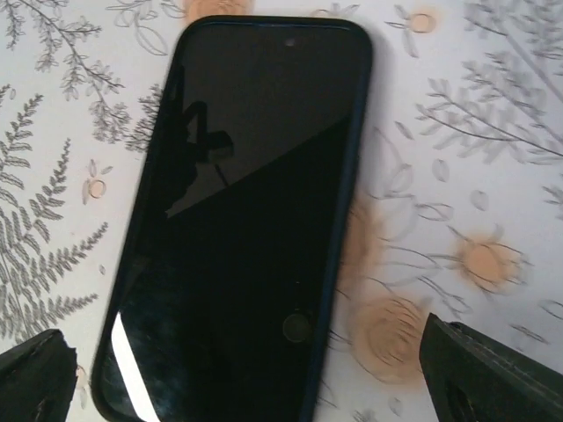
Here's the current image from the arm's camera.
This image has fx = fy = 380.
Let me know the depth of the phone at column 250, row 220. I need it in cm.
13.4 cm

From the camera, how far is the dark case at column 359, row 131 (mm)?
136 mm

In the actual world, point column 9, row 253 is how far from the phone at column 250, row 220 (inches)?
4.2 in

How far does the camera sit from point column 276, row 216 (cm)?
13.3 cm

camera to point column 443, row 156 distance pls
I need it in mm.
134 mm

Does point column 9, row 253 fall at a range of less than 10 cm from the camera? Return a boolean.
false

